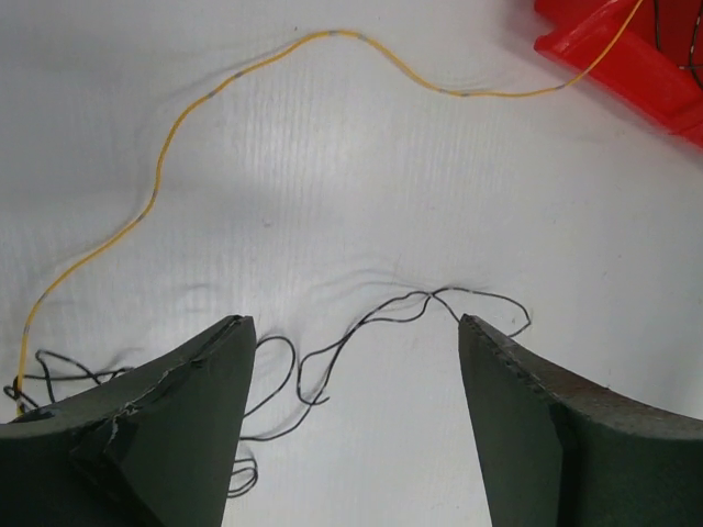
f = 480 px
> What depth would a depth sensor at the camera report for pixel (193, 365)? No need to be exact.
Around 100 millimeters.
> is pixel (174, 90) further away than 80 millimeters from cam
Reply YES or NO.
YES
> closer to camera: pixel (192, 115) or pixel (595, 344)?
That would be pixel (192, 115).
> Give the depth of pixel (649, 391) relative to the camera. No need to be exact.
Depth: 424 millimeters.
